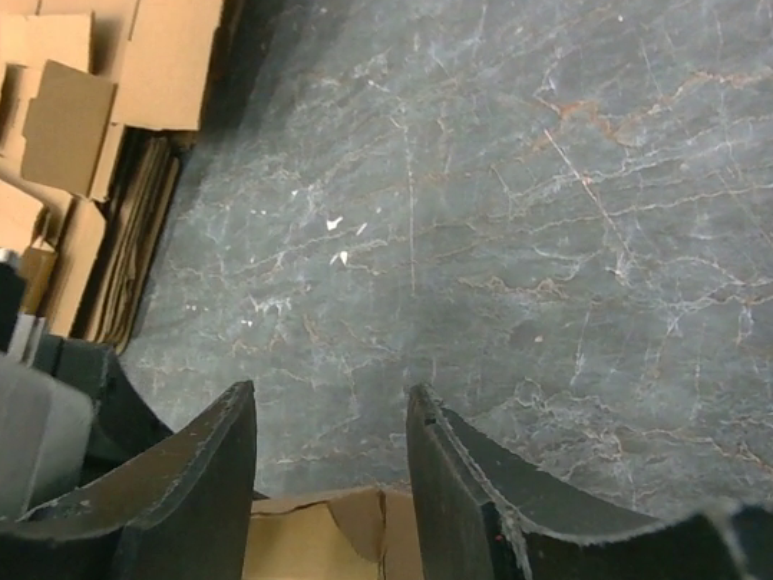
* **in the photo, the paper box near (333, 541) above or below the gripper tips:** Below.
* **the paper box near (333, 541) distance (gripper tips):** 4.2 centimeters.
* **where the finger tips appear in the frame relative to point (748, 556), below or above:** Above.
